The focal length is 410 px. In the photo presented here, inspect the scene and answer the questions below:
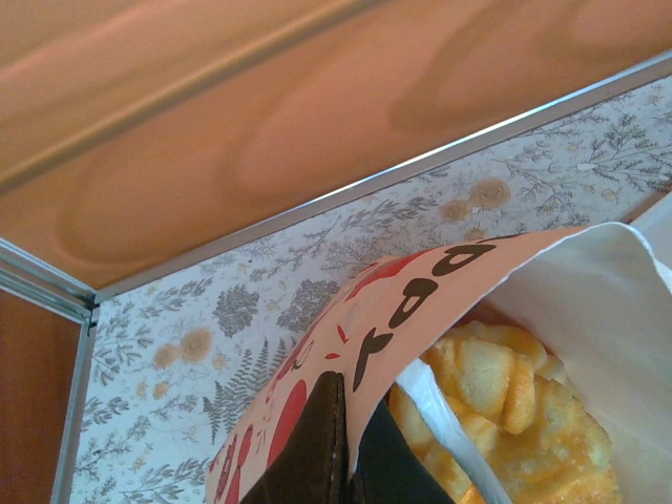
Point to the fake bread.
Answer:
(525, 411)

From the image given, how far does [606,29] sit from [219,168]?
0.440 m

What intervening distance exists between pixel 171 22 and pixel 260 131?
0.132 meters

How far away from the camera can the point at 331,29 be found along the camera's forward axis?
1.227ft

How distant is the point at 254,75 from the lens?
0.393 meters

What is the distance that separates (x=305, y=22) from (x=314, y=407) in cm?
37.3

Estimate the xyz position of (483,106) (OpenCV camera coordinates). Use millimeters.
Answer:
(170, -167, 471)

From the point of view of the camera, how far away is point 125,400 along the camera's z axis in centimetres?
44.7

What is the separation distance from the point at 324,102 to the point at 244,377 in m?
0.296

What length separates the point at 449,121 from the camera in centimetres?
47.7

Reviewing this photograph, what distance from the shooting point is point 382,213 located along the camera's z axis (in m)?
0.459

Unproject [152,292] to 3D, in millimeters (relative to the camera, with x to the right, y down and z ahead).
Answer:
(-234, 53, 519)

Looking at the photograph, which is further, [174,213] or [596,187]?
[174,213]

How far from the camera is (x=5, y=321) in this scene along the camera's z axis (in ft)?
1.606

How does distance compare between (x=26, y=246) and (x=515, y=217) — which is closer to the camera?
(x=515, y=217)

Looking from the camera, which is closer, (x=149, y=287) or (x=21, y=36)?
(x=21, y=36)

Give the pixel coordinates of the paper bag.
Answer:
(420,295)

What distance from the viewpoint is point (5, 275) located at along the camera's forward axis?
1.627 ft

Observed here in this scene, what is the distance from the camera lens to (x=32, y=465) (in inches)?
17.81
